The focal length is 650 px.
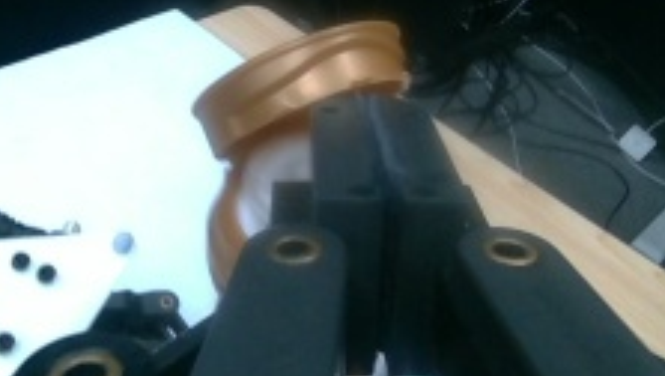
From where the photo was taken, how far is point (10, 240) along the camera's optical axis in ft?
0.53

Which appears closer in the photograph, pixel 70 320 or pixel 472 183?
pixel 70 320

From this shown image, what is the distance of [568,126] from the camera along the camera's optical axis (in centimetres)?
175.6

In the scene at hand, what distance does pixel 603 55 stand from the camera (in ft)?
6.06

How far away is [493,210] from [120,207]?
0.27 meters

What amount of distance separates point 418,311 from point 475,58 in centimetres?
182.5

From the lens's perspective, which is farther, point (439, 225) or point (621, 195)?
point (621, 195)

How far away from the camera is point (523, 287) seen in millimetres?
66

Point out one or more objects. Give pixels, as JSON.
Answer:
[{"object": "raised cap", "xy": [293, 76]}]

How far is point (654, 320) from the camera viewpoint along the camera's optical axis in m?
0.45

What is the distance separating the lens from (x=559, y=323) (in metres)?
0.06

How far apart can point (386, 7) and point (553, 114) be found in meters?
0.60

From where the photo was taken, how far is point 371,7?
4.954 feet

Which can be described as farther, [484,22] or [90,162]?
[484,22]

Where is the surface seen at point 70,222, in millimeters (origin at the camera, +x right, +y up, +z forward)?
(-164, -21, 403)

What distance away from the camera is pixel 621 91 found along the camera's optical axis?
1820mm

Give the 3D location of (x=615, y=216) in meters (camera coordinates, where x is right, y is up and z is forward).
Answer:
(0.654, -0.062, 1.530)
